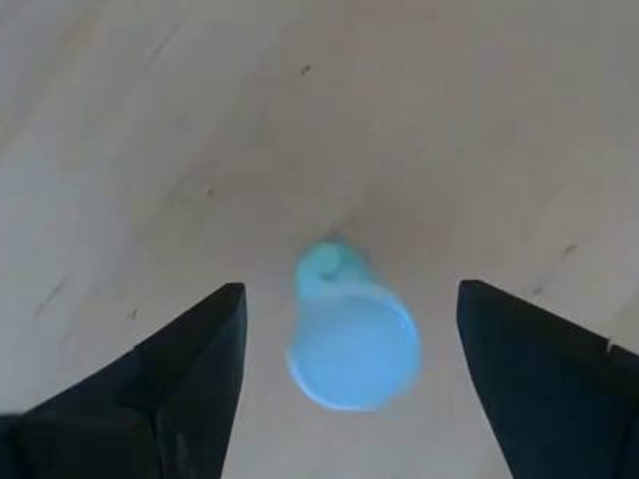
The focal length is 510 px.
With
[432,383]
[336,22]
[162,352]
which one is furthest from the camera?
[432,383]

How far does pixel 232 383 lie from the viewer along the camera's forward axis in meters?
0.10

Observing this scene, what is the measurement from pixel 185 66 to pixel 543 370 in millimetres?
124

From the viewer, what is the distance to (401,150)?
0.510ft

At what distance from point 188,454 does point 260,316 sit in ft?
0.29

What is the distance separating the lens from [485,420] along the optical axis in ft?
0.57

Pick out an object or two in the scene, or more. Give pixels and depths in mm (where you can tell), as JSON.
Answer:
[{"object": "tabletop", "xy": [41, 118], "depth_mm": 146}, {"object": "pale blue-green bottle", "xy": [350, 335]}]

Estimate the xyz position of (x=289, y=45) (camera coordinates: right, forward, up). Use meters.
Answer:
(-0.009, 0.148, 0.058)

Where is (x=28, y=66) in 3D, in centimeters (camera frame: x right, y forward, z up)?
(-8.6, 14.3, 5.1)

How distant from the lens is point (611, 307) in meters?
0.17

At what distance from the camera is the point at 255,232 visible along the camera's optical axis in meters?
0.16

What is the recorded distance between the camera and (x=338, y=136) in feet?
0.50

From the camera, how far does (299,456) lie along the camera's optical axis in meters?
0.17

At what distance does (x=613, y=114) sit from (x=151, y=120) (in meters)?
0.14

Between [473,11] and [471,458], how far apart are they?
14.6 cm

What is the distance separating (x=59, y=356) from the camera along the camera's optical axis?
15.9 centimetres

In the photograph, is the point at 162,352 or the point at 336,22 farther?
the point at 336,22

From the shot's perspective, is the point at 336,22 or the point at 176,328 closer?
the point at 176,328
